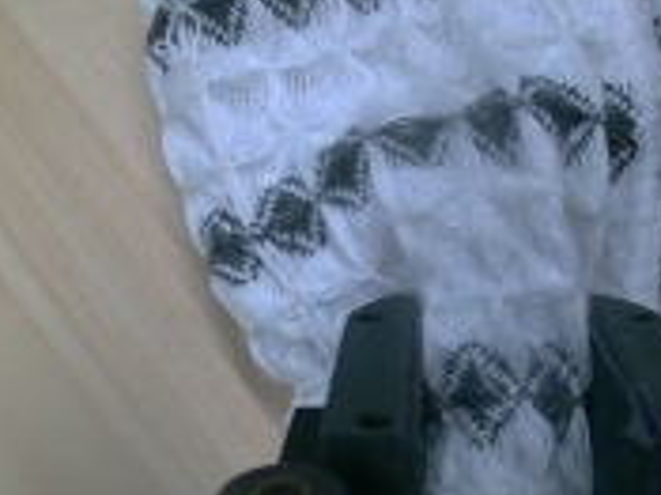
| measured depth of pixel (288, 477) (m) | 0.070 |
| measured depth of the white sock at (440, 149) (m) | 0.111 |
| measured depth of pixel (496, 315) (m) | 0.095 |
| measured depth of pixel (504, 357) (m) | 0.092 |
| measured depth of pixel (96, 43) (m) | 0.158 |
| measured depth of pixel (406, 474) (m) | 0.073 |
